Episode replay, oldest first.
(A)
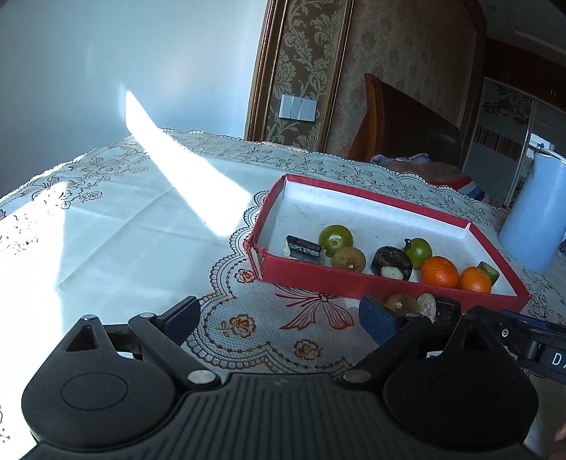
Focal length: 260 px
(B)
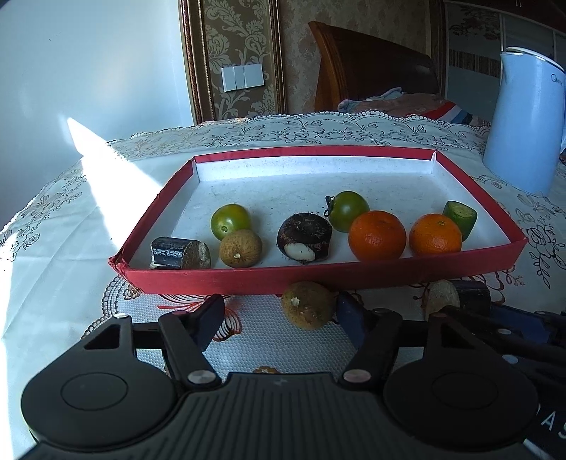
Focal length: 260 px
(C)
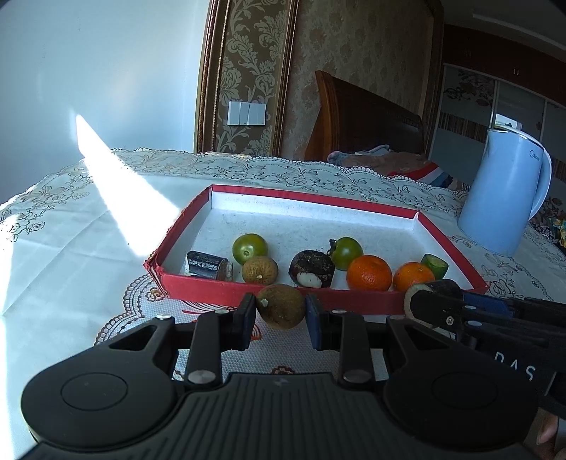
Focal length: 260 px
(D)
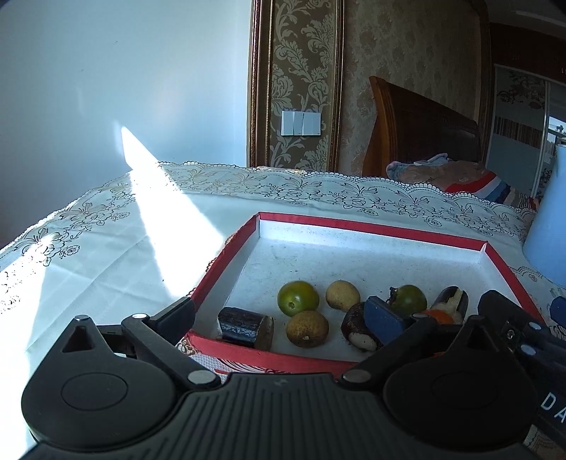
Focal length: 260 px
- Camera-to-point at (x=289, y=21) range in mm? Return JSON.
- {"value_mm": 682}
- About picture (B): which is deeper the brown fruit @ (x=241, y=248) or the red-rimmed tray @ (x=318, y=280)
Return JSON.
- {"value": "brown fruit"}
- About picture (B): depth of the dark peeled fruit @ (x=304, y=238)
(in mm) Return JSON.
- {"value_mm": 181}
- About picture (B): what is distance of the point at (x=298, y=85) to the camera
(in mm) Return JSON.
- {"value_mm": 1045}
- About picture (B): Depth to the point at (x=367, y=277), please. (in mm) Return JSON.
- {"value_mm": 154}
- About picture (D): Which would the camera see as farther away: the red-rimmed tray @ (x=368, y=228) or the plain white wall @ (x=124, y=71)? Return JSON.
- {"value": "plain white wall"}
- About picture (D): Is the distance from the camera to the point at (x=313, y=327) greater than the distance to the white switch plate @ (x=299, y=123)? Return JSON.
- {"value": false}
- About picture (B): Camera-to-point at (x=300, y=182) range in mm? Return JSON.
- {"value_mm": 294}
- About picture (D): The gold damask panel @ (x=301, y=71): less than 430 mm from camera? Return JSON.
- {"value": false}
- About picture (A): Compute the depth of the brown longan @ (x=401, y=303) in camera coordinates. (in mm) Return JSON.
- {"value_mm": 184}
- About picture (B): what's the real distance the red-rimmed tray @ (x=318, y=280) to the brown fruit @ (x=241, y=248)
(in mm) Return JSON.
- {"value_mm": 57}
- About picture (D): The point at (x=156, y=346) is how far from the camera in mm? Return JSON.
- {"value_mm": 72}
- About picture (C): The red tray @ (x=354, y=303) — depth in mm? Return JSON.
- {"value_mm": 195}
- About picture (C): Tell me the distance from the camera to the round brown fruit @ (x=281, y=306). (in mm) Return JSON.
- {"value_mm": 137}
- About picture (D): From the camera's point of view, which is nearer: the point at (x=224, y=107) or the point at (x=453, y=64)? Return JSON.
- {"value": "point at (x=224, y=107)"}
